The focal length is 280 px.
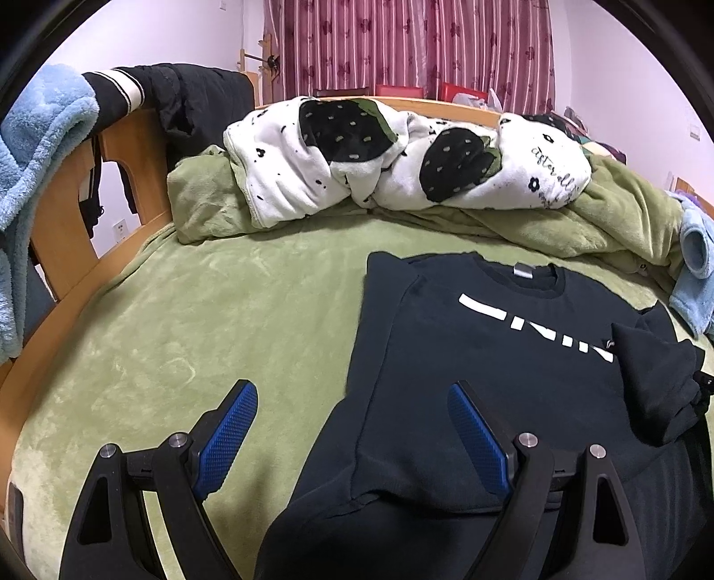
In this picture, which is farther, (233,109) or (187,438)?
(233,109)

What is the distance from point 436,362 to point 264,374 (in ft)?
0.51

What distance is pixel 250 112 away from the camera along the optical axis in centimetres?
56.8

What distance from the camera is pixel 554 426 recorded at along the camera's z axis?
0.18m

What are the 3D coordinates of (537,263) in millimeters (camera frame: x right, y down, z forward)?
(321, -80, 396)

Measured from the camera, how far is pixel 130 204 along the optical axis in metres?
0.42

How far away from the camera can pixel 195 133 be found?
0.37 meters

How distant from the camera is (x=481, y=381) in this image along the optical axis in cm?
21.6

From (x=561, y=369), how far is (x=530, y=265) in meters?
0.23

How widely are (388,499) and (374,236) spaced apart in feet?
1.28

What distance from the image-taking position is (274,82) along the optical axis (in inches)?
62.79

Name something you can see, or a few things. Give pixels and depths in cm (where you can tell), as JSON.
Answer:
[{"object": "black sweatshirt", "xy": [469, 357], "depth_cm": 23.3}, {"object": "bunched green duvet", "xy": [625, 214]}, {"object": "black jacket", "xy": [192, 103], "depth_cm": 34.7}, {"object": "green bed cover", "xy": [201, 321], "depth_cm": 29.5}]

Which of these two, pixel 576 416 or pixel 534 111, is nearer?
pixel 576 416

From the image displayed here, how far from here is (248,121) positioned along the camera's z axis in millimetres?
418

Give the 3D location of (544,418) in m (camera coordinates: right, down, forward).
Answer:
(0.168, 0.096, 0.184)

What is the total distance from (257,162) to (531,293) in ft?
1.54

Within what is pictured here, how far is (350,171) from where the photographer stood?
0.39 metres

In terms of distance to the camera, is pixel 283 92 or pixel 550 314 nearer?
pixel 550 314
